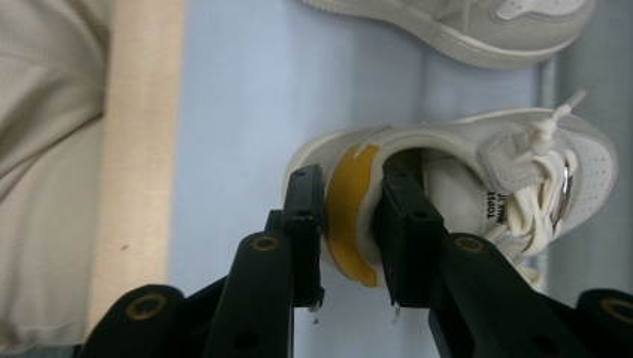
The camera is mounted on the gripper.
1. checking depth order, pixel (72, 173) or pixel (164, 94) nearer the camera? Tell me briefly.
That's pixel (164, 94).
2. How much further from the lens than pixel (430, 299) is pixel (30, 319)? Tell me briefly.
0.168 m farther.
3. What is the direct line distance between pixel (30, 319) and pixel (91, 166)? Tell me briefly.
Roughly 0.128 m in a straight line.
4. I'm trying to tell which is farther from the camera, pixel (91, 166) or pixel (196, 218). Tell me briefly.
Probably pixel (91, 166).
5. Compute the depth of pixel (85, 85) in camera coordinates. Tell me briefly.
The depth is 0.238 m.
